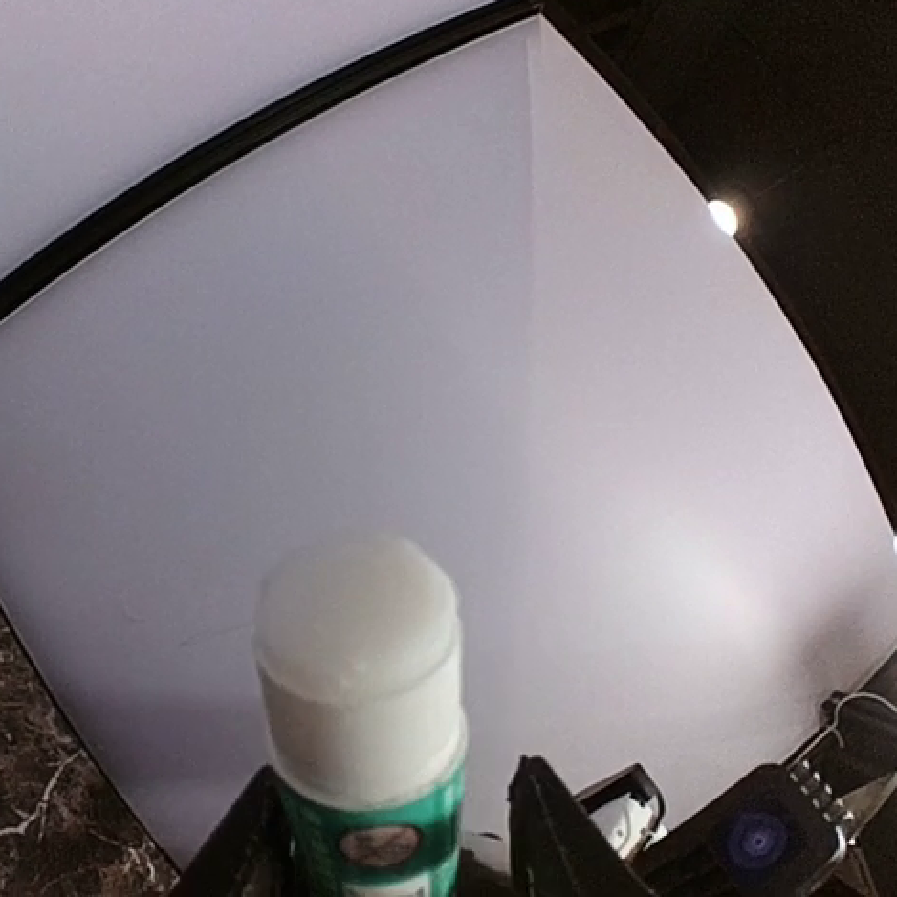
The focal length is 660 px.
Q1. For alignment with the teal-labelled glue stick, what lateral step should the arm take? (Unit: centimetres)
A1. left: 0.5

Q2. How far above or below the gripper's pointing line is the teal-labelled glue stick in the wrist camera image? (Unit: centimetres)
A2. up: 4.5

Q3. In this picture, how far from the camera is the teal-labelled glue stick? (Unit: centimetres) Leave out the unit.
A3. 6.1

